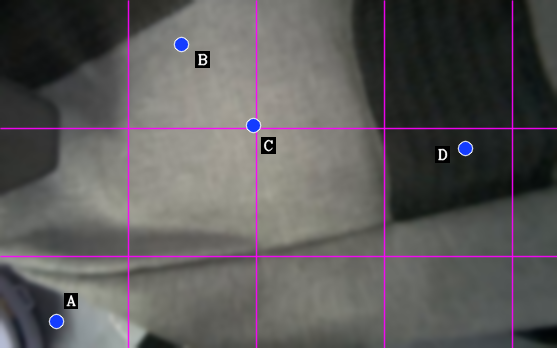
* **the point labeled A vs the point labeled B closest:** The point labeled B.
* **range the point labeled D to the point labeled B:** 8 centimeters.
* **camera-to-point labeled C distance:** 8 centimeters.
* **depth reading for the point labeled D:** 8 centimeters.
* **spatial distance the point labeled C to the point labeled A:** 12 centimeters.
